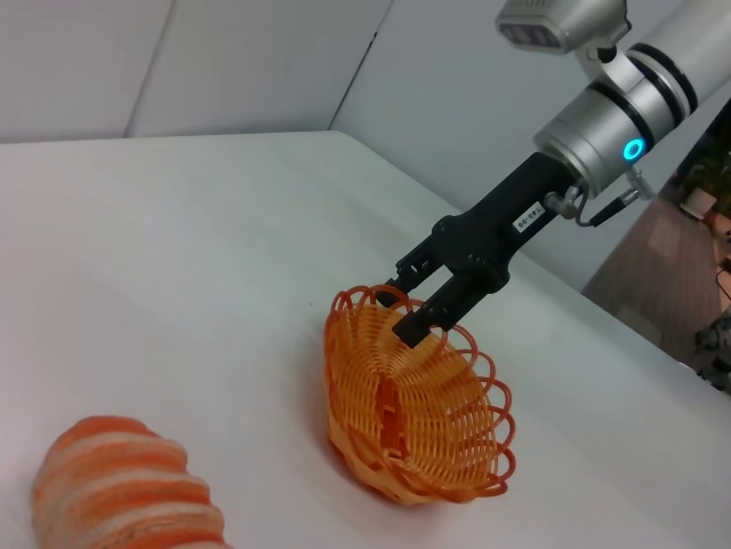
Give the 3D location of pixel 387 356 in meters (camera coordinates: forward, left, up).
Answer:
(0.443, -0.019, -0.050)

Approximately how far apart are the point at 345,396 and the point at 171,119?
336 millimetres

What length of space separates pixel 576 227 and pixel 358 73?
0.323m

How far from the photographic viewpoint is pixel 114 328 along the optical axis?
14.76 inches

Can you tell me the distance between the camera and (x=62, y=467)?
10.11 inches

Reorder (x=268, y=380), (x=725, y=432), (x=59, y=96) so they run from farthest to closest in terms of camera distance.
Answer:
(x=725, y=432) → (x=59, y=96) → (x=268, y=380)

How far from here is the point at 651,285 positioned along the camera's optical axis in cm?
275.1

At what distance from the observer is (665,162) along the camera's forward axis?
743mm

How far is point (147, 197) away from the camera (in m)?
0.509

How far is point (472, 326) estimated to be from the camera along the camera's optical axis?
591mm

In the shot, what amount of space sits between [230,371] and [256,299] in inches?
3.29

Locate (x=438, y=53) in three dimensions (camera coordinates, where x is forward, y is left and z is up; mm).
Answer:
(814, -93, 261)

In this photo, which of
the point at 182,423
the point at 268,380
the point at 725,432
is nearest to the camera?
the point at 182,423

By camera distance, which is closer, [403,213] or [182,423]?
[182,423]

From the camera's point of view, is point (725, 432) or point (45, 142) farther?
point (725, 432)

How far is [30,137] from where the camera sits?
492mm

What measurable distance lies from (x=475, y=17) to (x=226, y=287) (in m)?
0.491

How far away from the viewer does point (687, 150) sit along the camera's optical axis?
2.402 feet

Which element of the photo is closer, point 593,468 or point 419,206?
point 593,468

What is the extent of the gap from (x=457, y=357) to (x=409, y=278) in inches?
2.34

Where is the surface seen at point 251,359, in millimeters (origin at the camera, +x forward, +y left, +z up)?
(409, 62, -48)

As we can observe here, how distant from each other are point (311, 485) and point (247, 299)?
0.497 ft

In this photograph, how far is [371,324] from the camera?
0.449 meters
